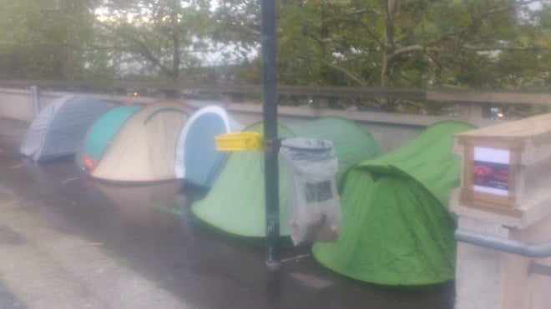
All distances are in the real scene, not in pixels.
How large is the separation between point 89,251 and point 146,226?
1090 mm

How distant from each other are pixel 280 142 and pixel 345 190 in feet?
3.04

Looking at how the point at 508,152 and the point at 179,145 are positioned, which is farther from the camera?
the point at 179,145

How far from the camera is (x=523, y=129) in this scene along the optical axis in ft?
9.60

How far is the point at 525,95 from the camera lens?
6.25 m

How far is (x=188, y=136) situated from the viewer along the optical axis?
898 centimetres

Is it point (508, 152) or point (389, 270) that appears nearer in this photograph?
point (508, 152)

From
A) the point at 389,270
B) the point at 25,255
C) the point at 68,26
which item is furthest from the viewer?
the point at 68,26

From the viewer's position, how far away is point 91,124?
11.2m

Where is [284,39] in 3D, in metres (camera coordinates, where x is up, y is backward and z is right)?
(1.77, -8.67, 0.13)

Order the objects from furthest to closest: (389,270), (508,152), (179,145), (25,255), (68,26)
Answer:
(68,26), (179,145), (25,255), (389,270), (508,152)

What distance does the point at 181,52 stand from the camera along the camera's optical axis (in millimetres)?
14328

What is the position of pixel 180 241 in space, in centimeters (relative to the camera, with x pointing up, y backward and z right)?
(-102, -658, -110)

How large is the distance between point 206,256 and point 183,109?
469 cm

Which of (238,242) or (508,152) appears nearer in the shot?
(508,152)

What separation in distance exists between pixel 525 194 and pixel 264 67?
2981 millimetres

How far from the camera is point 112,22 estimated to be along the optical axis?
584 inches

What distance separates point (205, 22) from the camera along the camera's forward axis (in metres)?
9.38

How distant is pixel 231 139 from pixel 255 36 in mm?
4739

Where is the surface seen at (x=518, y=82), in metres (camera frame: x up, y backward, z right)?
(1.03, -8.04, 3.45)

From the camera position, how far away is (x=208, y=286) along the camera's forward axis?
5.30 m

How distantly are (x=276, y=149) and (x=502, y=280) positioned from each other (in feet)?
9.50

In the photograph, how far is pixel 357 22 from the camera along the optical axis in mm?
9102
